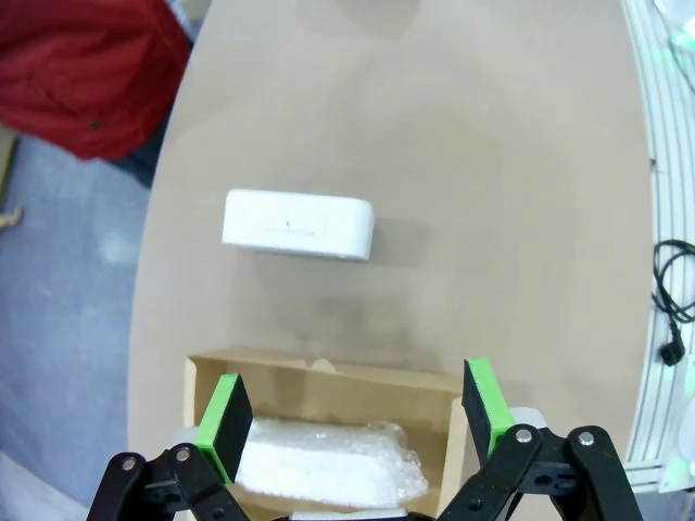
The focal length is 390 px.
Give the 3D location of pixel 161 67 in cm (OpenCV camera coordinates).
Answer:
(-31.9, -33.6, 55.4)

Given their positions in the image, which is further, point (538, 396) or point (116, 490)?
point (538, 396)

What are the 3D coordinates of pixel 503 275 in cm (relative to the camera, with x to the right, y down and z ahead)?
(15.5, 0.8, 38.0)

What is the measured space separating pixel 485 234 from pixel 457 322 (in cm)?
9.4

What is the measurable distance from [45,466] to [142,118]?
79.04 inches

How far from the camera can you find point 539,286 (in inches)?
14.74

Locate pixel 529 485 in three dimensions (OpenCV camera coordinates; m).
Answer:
(0.047, 0.058, 0.085)

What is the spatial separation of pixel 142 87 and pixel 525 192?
1.904 feet

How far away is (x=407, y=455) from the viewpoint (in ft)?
1.00

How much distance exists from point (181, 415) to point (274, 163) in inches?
12.07

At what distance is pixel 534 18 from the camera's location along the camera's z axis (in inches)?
15.71

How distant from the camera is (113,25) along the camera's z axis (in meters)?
0.42

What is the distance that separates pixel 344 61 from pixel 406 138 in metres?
0.12

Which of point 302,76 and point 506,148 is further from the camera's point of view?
point 302,76

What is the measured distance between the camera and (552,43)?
1.292ft

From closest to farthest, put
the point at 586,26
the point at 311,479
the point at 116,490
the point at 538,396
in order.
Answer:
the point at 116,490 → the point at 311,479 → the point at 538,396 → the point at 586,26

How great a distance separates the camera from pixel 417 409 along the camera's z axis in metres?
0.38

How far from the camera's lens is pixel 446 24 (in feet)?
1.35

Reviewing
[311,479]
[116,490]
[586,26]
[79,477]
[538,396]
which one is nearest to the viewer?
[116,490]

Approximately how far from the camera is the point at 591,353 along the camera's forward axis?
0.36 metres

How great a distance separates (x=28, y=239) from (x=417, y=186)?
211.5 cm

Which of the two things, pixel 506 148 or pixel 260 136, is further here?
pixel 260 136

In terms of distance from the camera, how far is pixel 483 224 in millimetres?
387
